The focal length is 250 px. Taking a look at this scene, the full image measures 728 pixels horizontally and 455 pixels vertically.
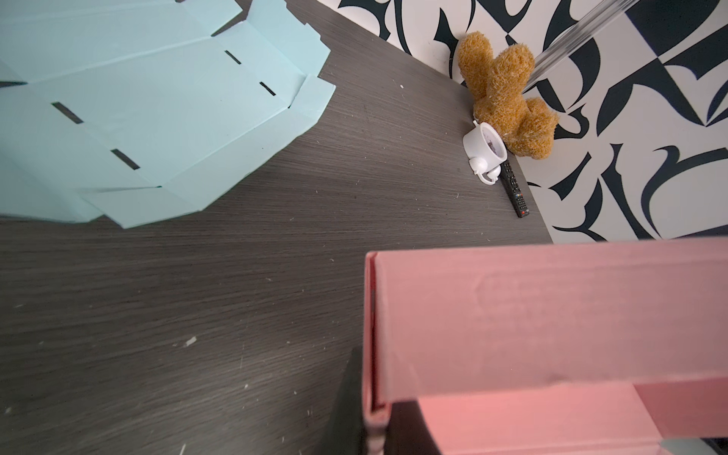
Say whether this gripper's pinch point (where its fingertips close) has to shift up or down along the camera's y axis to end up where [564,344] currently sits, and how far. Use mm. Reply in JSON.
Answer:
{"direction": "up", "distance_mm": 23}

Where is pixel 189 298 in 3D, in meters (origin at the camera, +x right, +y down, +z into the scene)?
(-0.126, 0.052, 0.177)

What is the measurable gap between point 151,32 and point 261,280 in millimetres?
231

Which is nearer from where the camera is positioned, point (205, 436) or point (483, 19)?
point (205, 436)

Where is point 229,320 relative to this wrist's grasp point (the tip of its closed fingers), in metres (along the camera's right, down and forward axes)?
(-0.103, 0.019, 0.090)

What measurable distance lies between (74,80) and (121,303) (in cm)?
15.5

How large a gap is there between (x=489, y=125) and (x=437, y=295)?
0.565m

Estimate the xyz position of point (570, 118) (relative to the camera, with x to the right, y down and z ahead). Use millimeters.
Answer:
(507, -238, 646)

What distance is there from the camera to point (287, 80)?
287 millimetres

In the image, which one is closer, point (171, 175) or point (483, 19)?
point (171, 175)

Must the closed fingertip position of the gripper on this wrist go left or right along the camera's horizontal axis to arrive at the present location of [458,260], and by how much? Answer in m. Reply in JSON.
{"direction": "right", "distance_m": 0.026}

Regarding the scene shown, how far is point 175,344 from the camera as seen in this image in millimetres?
164

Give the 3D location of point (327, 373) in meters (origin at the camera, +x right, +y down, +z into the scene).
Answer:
(-0.036, 0.120, 0.210)

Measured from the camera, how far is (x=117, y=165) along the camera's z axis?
0.177 metres

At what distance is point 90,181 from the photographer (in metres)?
0.163

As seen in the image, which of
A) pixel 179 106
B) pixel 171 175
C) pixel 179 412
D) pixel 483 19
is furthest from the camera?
pixel 483 19

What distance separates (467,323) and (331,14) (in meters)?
0.518

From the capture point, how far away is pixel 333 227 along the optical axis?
26.8 cm

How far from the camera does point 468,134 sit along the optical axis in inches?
21.10

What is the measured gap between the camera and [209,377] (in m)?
0.167

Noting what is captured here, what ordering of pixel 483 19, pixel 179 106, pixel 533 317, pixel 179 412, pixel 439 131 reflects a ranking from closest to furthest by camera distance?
pixel 533 317
pixel 179 412
pixel 179 106
pixel 439 131
pixel 483 19

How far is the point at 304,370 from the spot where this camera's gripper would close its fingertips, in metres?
0.133

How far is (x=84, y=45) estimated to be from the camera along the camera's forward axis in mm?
193

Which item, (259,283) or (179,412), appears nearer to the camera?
(179,412)

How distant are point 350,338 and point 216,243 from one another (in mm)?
137

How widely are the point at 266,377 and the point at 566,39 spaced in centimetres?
89.9

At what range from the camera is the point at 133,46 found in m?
0.214
